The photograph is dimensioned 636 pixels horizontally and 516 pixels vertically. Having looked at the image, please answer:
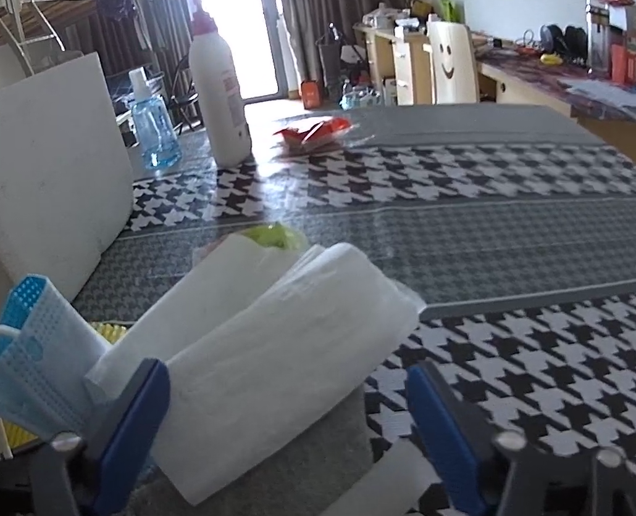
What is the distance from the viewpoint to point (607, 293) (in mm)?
181

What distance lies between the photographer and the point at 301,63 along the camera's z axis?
328.1 centimetres

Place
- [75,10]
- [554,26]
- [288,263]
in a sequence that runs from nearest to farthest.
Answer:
[288,263] < [554,26] < [75,10]

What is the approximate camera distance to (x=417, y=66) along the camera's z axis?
61.63 inches

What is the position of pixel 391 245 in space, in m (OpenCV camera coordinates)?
(0.048, -0.008, 0.241)

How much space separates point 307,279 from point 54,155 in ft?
0.682

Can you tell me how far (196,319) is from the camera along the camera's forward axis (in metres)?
0.144

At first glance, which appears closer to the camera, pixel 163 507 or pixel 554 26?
pixel 163 507

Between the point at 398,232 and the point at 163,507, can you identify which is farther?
the point at 398,232

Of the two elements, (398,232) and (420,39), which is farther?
(420,39)

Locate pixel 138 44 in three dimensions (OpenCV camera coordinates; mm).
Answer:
(-1736, -2152, 3025)

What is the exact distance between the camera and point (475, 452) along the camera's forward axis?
2.64 inches

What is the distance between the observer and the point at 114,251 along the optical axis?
0.281 metres

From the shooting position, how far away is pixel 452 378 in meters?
0.158

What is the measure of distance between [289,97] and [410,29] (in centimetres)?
227.2

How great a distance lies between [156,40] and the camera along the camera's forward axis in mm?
2934

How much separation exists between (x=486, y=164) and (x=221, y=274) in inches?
10.80

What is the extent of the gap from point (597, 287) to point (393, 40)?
1.968 meters

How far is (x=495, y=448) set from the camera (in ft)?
0.218

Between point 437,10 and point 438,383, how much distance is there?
3032mm

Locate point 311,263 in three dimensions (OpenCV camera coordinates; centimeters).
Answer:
(-0.3, 0.2, 15.4)

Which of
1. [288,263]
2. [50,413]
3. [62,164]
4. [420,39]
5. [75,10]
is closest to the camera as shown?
[50,413]

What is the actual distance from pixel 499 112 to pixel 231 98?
363 millimetres
